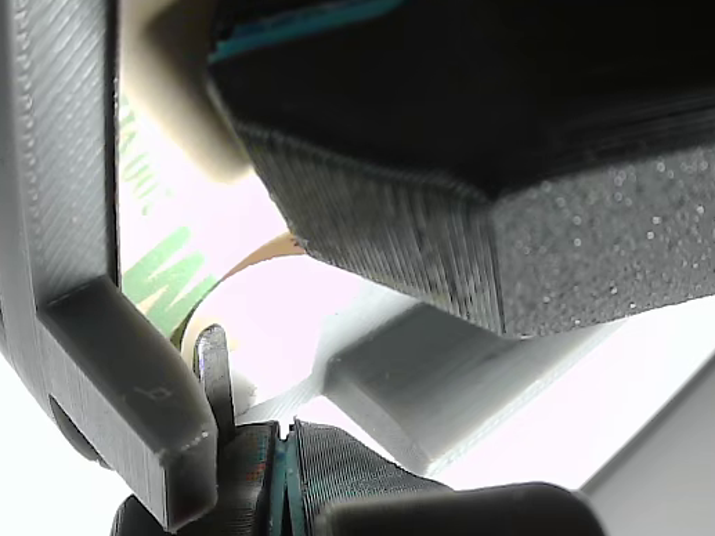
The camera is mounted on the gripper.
What distance separates point 712,252 from the camera? Use m. Leave out the unit. 0.076
Measure how far point 512,261 and point 155,133 are from each other. Use m. Leave out the unit. 0.034
Estimate depth: point 68,241. Use m. Leave out the unit. 0.085
